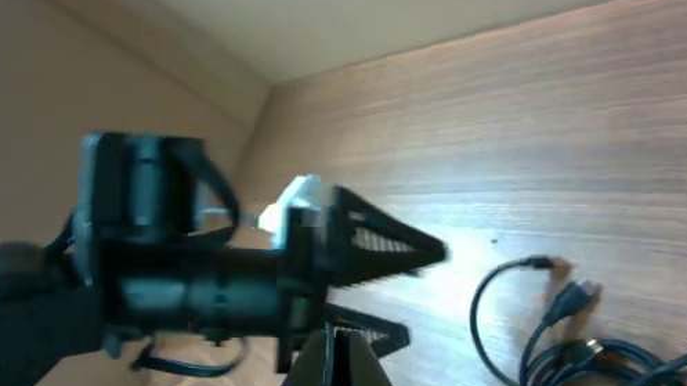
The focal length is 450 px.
In this image, the point at x=545, y=4 is behind the point at x=61, y=252 by roughly eleven inches.
In this image, the point at x=642, y=163 is behind the point at x=644, y=347 by roughly two inches.
The point at x=371, y=67 has a depth from the camera of thirty inches.
The distance from the camera to the point at x=42, y=49 is twenty-nine inches.
In this image, the depth of the point at x=404, y=96 is roughly twenty-seven inches.
